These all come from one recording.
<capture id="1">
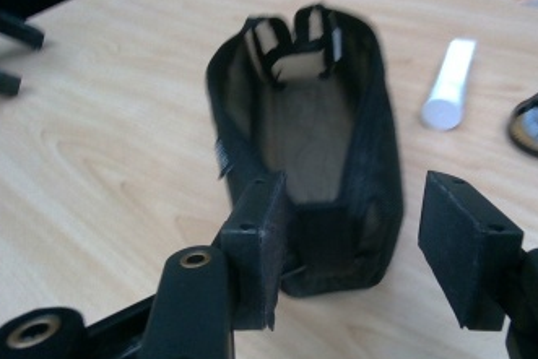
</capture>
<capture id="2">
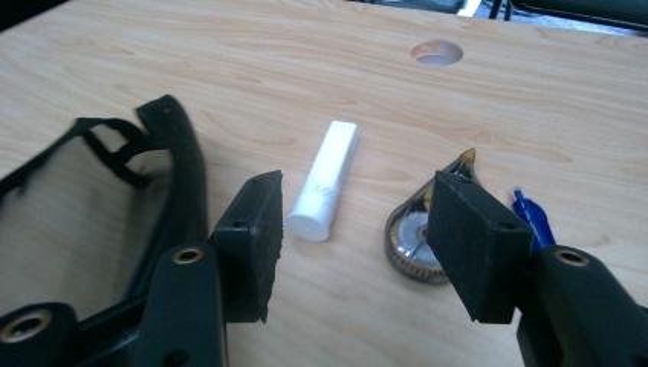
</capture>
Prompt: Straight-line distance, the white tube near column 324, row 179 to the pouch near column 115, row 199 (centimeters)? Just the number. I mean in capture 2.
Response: 15.7

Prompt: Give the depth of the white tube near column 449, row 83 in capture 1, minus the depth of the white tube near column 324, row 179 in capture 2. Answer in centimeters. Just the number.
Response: 4.2

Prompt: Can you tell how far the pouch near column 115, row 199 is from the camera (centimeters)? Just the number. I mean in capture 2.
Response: 24.0

